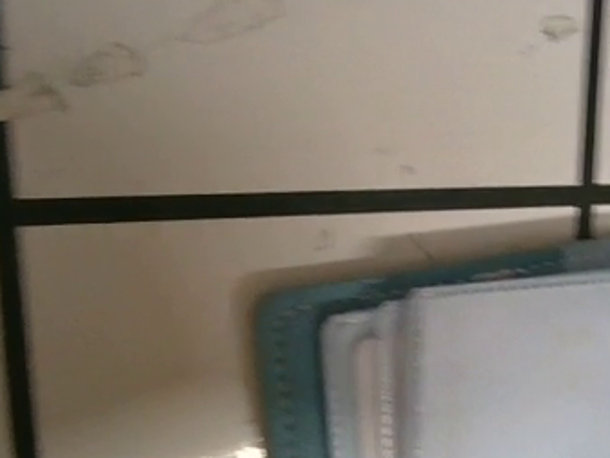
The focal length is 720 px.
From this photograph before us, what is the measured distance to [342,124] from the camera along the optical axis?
0.119m

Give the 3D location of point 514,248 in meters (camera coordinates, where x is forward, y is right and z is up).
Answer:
(0.130, 0.039, -0.004)

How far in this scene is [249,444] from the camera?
122 mm

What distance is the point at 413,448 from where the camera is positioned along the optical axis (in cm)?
12.7

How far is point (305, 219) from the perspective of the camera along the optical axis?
119 mm

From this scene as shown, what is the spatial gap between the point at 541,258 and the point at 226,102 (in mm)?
64

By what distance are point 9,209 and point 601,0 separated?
0.106 metres

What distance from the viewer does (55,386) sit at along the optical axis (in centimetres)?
11.3

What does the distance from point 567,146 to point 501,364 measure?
42mm

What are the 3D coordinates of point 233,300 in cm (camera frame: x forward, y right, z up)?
(11.8, -1.1, -1.2)

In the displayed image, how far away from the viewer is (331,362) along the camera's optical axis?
123 millimetres

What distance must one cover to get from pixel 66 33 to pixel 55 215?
0.026m

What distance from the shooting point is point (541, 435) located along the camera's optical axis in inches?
5.12

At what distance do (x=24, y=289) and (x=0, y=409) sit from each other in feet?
0.062

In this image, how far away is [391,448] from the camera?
126 millimetres

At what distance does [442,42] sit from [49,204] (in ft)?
0.222

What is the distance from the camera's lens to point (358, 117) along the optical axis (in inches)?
4.69

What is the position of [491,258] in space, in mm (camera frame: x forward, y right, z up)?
(129, 34, -5)
